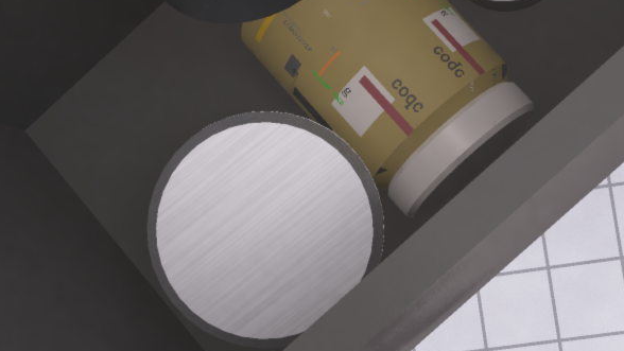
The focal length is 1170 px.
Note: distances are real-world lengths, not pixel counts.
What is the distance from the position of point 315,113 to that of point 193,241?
0.07 m

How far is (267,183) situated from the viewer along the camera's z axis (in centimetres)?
41.7

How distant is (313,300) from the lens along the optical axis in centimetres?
41.8

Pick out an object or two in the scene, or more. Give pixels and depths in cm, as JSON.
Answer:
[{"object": "can", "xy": [263, 227], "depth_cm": 41.8}, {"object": "jar", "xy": [394, 75], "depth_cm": 42.9}]

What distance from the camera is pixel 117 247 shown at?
518mm

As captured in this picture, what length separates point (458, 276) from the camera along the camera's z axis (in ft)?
1.05

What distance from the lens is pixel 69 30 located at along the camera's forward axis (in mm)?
486

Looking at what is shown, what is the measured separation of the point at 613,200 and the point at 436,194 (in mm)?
84

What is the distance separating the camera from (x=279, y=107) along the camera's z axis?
0.51m

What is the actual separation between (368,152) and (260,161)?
0.152ft

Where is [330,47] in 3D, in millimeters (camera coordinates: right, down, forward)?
(7, -48, 437)

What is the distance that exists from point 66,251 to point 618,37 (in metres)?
0.24

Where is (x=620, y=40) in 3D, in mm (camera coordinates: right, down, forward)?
(128, -56, 484)

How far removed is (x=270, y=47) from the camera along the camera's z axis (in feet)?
1.49

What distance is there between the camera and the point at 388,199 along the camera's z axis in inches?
19.63
